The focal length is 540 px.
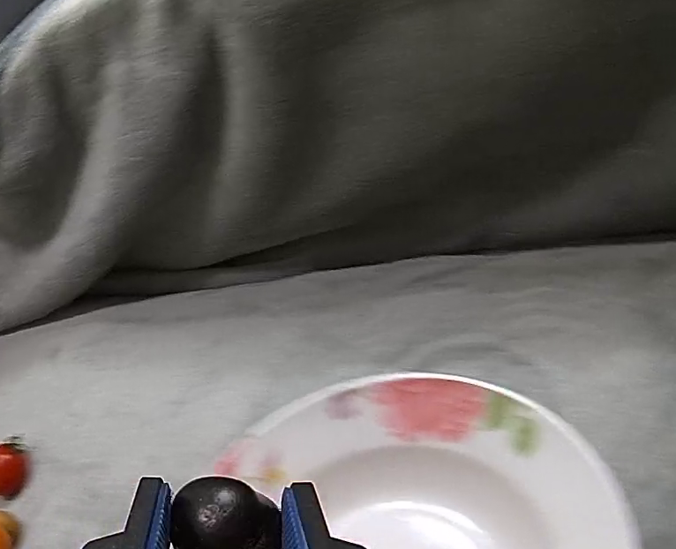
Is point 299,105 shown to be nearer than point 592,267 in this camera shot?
Yes

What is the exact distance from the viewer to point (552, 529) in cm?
16.8

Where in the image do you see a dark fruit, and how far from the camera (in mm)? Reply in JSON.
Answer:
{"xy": [224, 527], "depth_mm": 103}

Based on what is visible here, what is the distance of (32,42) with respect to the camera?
243mm

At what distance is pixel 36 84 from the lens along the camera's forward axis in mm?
256

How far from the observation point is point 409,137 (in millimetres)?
249

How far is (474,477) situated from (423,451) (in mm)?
24

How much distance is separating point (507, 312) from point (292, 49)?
15.7 cm

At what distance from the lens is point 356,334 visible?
0.28 m

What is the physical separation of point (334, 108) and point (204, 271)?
0.524ft

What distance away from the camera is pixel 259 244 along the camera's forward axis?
1.042 ft

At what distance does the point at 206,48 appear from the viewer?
22.8 centimetres

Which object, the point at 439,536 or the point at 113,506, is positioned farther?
the point at 113,506

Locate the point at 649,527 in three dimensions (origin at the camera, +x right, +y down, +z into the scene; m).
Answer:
(0.126, 0.088, 0.169)

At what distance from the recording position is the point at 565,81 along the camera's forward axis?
8.55 inches

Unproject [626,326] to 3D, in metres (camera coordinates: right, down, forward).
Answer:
(0.139, 0.019, 0.234)

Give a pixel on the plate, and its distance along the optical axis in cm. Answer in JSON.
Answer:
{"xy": [604, 509], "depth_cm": 15.6}

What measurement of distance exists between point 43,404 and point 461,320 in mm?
269

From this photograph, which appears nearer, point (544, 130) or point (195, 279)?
point (544, 130)
